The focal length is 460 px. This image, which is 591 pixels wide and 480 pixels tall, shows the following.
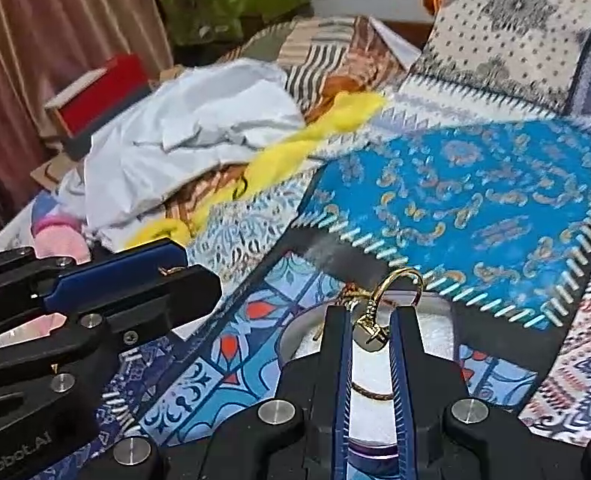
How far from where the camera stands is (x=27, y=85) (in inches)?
57.67

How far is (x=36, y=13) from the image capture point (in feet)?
4.585

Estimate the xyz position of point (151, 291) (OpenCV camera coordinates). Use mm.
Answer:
(-47, 17, 144)

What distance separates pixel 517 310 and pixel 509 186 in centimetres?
11.3

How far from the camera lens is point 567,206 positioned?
11.69 inches

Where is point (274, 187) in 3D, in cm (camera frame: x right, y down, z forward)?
(-1.9, -4.6, 40.3)

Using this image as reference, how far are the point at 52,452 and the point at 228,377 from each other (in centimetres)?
19.5

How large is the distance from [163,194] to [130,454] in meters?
0.682

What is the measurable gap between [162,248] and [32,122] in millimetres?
1704

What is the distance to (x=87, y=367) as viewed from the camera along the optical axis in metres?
0.113

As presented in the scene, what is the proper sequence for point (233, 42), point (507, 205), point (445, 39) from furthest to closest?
point (233, 42) > point (445, 39) > point (507, 205)

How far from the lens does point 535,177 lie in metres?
0.328

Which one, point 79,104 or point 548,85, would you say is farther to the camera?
point 79,104

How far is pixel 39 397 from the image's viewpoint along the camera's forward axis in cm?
9.7

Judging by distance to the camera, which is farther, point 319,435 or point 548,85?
point 548,85

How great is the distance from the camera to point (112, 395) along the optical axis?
32.1 cm

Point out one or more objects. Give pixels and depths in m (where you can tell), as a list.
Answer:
- red box (100, 95): 1.095 m
- charm (370, 334)

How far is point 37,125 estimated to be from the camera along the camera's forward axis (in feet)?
5.051
